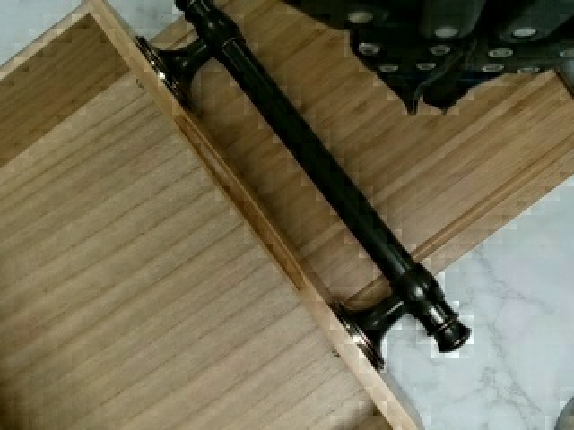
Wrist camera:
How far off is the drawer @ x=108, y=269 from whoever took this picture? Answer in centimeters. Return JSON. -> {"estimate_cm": 45.2}
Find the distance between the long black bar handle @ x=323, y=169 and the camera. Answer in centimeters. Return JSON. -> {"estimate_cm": 37.6}
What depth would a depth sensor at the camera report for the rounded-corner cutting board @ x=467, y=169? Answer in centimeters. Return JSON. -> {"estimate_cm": 42.3}
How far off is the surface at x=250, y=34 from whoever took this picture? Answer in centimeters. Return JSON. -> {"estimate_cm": 45.5}
